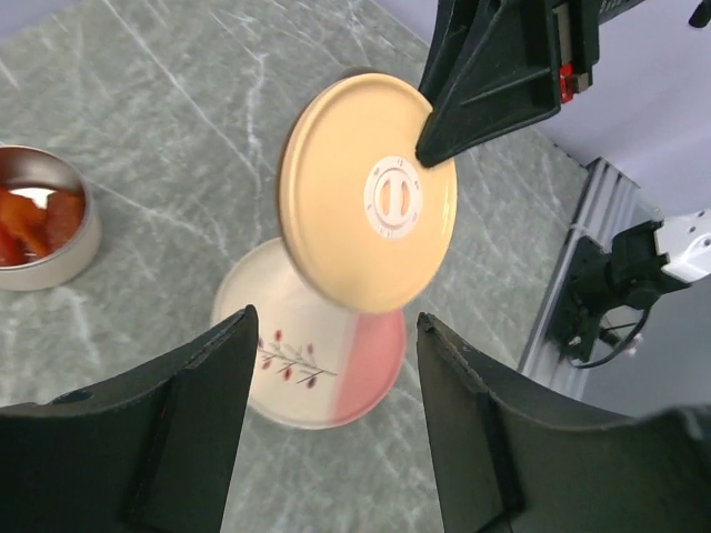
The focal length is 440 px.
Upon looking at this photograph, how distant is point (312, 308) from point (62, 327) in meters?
0.235

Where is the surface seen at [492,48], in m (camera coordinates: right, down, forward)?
(0.069, -0.111, 0.216)

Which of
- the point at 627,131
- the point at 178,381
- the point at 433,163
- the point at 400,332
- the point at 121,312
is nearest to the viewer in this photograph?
the point at 178,381

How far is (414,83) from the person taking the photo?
67.4 cm

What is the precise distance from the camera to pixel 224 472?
11.6 cm

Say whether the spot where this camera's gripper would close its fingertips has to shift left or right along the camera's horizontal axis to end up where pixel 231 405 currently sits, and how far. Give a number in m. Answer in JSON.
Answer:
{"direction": "left", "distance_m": 0.028}

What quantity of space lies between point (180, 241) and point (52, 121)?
0.615 feet

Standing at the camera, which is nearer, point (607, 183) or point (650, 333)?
point (650, 333)

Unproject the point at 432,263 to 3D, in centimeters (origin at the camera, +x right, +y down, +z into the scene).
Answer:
(4.3, -0.3, 23.5)

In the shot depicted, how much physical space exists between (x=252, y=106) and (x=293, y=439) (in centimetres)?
40.3

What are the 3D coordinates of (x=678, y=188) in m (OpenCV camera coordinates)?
(0.558, -0.140, 0.739)

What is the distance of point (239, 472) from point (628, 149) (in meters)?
0.771

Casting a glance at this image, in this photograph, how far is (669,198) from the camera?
0.760 m

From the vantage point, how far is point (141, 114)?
0.495 metres

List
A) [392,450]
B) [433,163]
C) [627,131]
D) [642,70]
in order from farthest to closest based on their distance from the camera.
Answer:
[627,131]
[642,70]
[392,450]
[433,163]

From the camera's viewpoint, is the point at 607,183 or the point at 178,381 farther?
the point at 607,183

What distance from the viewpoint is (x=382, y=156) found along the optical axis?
0.212 metres

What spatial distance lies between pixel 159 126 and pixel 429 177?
39.2cm

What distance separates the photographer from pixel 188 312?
1.424 feet

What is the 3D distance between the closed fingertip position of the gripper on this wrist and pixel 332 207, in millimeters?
64

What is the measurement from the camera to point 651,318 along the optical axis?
0.661 metres

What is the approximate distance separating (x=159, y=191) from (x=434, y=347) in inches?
17.10

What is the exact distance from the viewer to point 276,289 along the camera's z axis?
0.466m

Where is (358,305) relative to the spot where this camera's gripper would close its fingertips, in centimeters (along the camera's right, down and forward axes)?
(0.8, 0.0, 5.9)

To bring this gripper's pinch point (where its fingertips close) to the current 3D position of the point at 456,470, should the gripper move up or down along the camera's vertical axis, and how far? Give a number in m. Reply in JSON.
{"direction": "down", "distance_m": 0.026}

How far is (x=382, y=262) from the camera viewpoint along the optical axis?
0.709ft

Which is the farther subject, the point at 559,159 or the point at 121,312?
the point at 559,159
